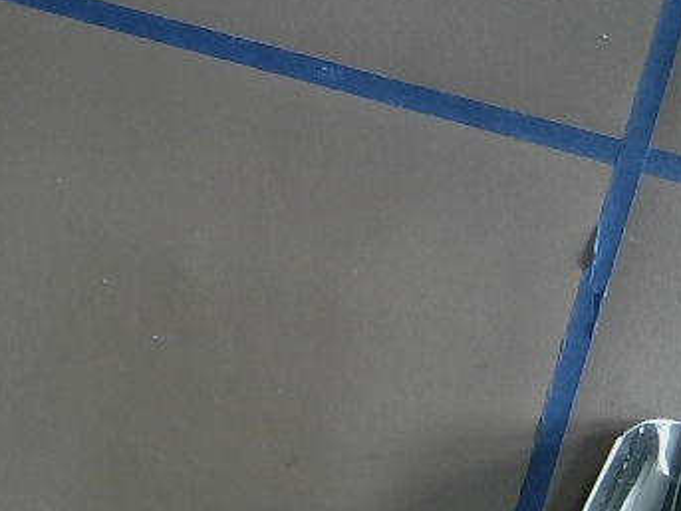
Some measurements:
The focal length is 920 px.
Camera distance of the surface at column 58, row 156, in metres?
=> It's roughly 0.365 m from the lens.
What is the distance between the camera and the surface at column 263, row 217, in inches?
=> Its depth is about 14.2 in.
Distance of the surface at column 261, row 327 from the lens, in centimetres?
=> Approximately 35.5 cm.
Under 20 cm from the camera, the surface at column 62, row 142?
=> No.
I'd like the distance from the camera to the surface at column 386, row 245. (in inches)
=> Estimated at 14.0 in.
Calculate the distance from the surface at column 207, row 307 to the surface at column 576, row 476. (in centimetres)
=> About 15.6 cm.
